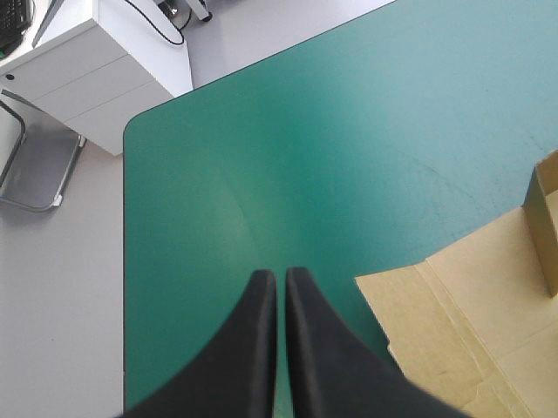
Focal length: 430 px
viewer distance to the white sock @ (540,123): Not in view.
